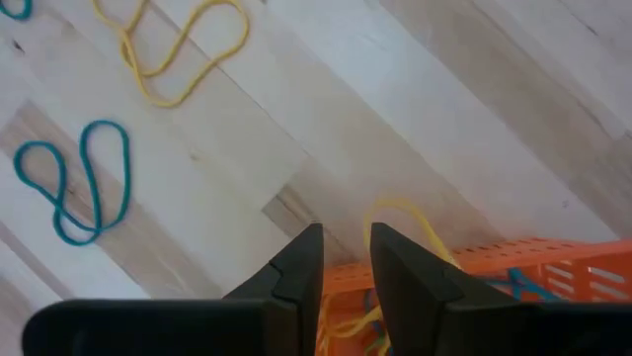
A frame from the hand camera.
- What's the horizontal offset of the orange bin at pixel (583, 271) from the tool tip in this view?
- right: 12.6 cm
- Tell me the up/down offset of the orange bin at pixel (583, 271) relative to the end effector's line of sight in the wrist image.
- down: 4.6 cm
- tcp to the orange bin at pixel (583, 271) along the approach axis, how far
- ~4.1 cm
